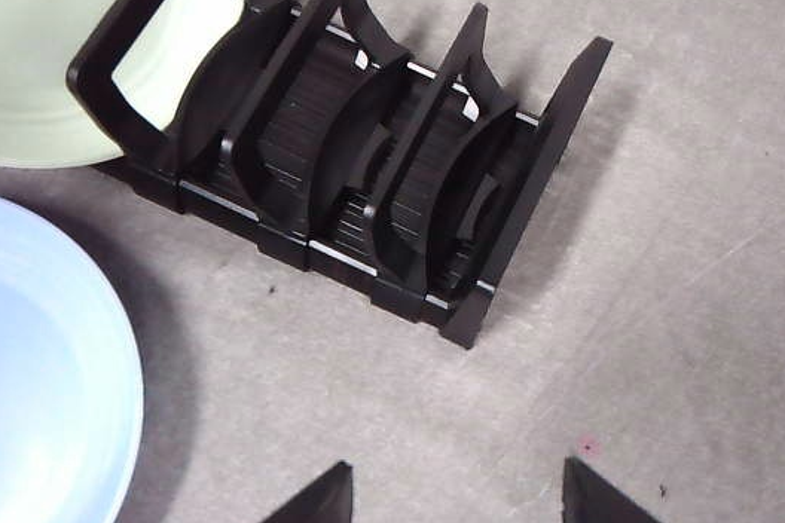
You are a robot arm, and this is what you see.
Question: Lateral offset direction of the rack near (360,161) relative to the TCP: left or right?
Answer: The side of the gripper that the rack near (360,161) is on is the left.

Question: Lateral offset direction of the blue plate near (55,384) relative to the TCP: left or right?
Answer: The side of the gripper that the blue plate near (55,384) is on is the left.

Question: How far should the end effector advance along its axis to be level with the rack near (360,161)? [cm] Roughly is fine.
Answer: Moving straight along its axis, the tool tip reaches the level of the rack near (360,161) after 21 cm.

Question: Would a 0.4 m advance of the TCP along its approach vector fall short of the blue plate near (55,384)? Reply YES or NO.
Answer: NO

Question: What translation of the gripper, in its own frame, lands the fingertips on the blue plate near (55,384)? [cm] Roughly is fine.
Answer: The hand-frame displacement from the fingertips to the blue plate near (55,384) is 17 cm left, 5 cm down and 15 cm forward.

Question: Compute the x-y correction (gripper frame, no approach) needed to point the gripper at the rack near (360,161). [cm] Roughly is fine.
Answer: Aligning the claw with the rack near (360,161) in the gripper's own frame takes 4 cm left and 3 cm up.

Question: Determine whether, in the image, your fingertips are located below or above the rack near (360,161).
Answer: In the image, the fingertips are below the rack near (360,161).

